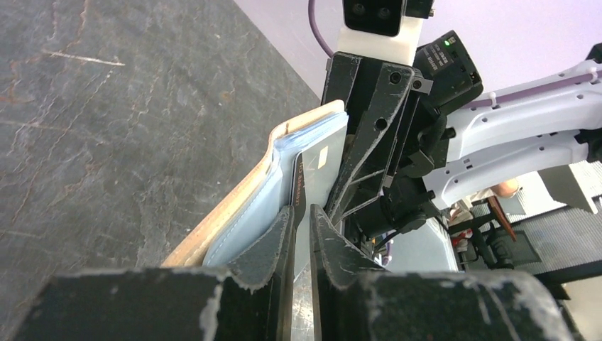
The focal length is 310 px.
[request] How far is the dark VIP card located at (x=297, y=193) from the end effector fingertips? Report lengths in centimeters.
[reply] 1.1
